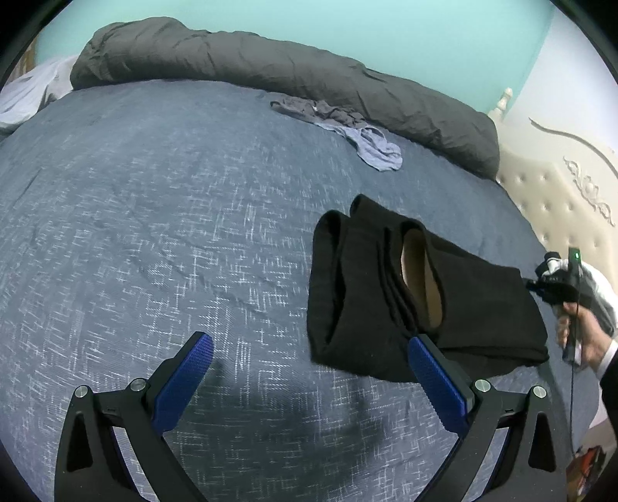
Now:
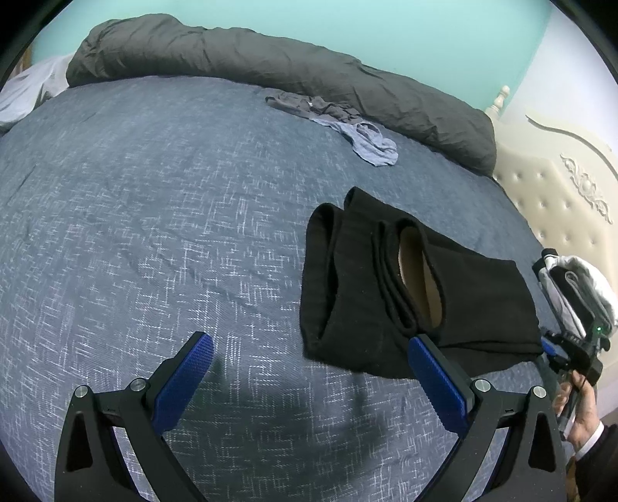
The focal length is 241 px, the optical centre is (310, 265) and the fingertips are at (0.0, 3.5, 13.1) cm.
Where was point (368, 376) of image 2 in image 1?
[373, 380]
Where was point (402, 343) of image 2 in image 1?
[404, 345]
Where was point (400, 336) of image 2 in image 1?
[403, 339]
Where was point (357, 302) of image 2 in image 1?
[364, 307]
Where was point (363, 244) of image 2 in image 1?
[369, 250]
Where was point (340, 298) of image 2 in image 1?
[347, 304]
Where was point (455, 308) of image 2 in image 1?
[458, 312]
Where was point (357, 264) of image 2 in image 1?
[363, 269]
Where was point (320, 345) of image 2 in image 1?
[328, 350]
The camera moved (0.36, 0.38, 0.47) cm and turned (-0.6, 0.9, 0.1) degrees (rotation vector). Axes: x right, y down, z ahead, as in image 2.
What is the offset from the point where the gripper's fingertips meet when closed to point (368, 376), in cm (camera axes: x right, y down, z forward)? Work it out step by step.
Same point in image 1: (373, 380)
Lens distortion: too large to triangulate
Depth ≈ 18.9 cm
Right of the camera ≈ 5.1 cm
Down from the camera ≈ 9.7 cm
Offset = (right, down, depth) − fingertips = (5.1, 9.7, 18.9) − (0.0, 3.5, 13.1) = (5.1, 6.2, 5.8) cm
Would the fingertips close on that exact spot? no
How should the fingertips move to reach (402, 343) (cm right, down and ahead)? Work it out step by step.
Same point in image 1: (404, 345)
Lens distortion: small
Corrected for the turn = (404, 345) rotated by (0.6, -0.9, -0.1) degrees = (399, 342)
Parallax in x = 399 − 402 = -3 px, too small to triangulate
Depth ≈ 18.3 cm
Right of the camera ≈ 7.7 cm
Down from the camera ≈ 6.5 cm
Offset = (right, down, depth) − fingertips = (7.7, 6.5, 18.3) − (0.0, 3.5, 13.1) = (7.7, 3.0, 5.2) cm
Would the fingertips close on that exact spot? no
